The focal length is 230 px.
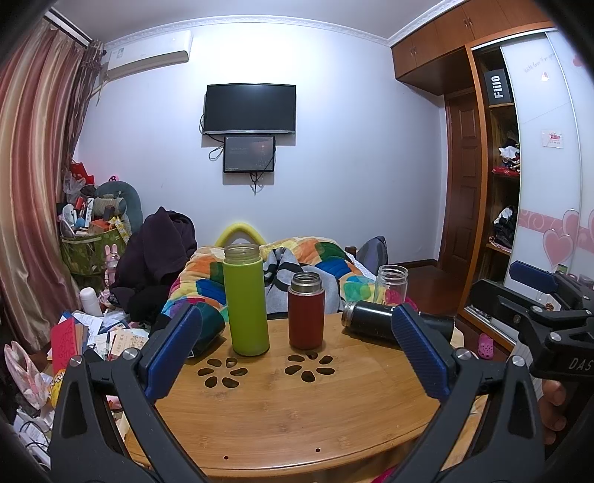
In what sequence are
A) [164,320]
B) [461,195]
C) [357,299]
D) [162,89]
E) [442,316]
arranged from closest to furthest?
[442,316] → [164,320] → [357,299] → [162,89] → [461,195]

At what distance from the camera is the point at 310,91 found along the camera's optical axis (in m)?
1.67

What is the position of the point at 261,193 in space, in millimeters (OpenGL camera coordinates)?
(-286, 393, -1825)

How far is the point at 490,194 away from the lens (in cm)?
109.6

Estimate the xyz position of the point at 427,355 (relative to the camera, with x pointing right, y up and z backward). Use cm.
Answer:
(5.1, -4.5, -7.1)

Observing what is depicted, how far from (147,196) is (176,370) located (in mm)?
1994

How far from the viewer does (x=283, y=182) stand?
6.030 feet

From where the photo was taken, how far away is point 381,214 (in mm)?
2112

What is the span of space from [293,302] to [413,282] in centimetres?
207.4

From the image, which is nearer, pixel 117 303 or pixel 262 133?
pixel 117 303

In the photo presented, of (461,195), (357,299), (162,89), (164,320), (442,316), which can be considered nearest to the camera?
(442,316)

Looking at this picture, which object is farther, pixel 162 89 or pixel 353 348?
pixel 162 89

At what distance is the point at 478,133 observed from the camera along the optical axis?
1537 mm

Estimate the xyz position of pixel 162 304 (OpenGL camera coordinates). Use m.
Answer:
(-0.472, -0.223, -0.680)

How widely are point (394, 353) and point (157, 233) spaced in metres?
0.99

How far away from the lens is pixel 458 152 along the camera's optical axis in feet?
6.13

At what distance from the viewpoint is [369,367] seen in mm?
306

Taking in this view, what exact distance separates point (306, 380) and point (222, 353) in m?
0.15

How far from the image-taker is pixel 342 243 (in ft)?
6.87

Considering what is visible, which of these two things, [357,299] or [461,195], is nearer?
[357,299]

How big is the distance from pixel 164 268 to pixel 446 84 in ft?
9.28

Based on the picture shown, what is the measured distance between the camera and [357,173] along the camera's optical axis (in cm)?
195.6

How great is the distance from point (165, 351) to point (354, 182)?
6.758ft
